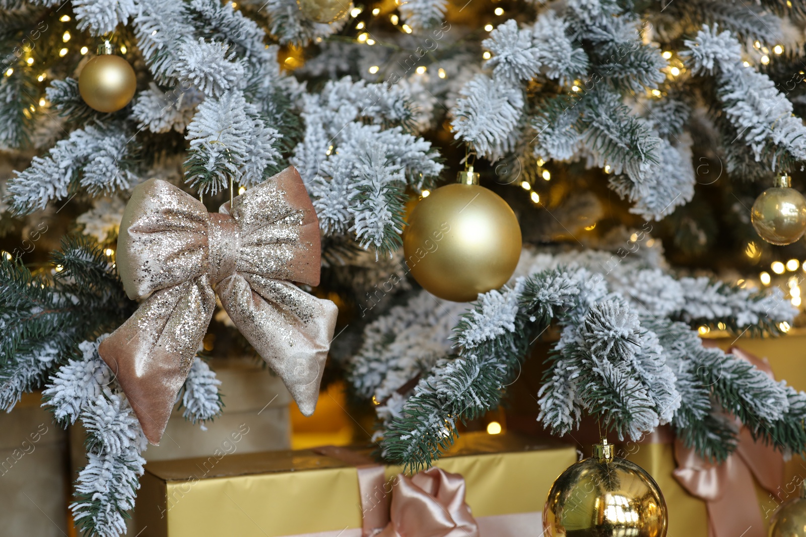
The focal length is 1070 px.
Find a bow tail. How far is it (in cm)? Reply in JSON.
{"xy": [159, 350], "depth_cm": 67.2}
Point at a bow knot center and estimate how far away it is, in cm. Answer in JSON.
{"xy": [221, 245], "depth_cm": 68.8}
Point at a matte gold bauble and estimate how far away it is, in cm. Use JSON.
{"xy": [461, 240], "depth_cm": 74.5}
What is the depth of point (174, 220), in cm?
66.8
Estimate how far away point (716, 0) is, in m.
0.842
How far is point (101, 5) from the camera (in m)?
0.705
